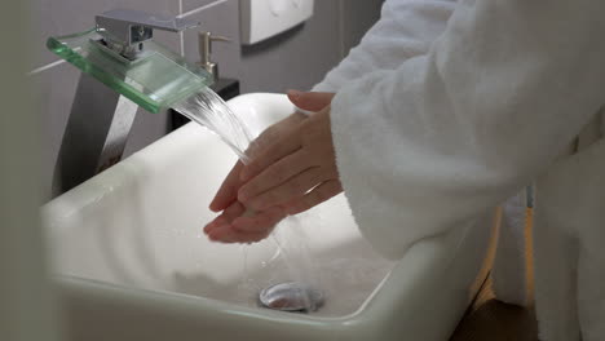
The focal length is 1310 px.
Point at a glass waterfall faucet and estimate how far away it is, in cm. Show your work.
Position in the image: (123, 88)
Endpoints: (53, 194), (160, 16)
Span in the image = sqrt((160 - 53)**2 + (194 - 16)**2) = 208 px
Physical span ~ 22.5 cm
Distance from the camera = focal length * physical span / span in the image = 1310 * 22.5 / 208 = 141.7 cm
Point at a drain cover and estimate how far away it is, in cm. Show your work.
Position in the image: (291, 297)
Endpoints: (259, 296), (323, 299)
Span in the image = sqrt((323 - 259)**2 + (299 - 296)**2) = 64 px
Physical span ~ 7.2 cm
Distance from the camera = focal length * physical span / span in the image = 1310 * 7.2 / 64 = 147.4 cm
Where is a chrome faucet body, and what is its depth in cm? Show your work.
Position in the image: (105, 103)
Endpoints: (56, 195), (142, 12)
Span in the image = sqrt((142 - 56)**2 + (195 - 12)**2) = 202 px
Physical span ~ 22.1 cm
Distance from the camera = focal length * physical span / span in the image = 1310 * 22.1 / 202 = 143.3 cm
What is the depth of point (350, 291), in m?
1.475
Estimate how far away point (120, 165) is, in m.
1.442
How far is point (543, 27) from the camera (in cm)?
119.5
